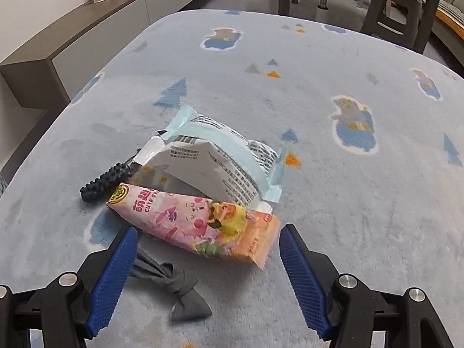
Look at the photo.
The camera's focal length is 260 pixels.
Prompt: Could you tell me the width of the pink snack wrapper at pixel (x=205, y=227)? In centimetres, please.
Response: 3.4 cm

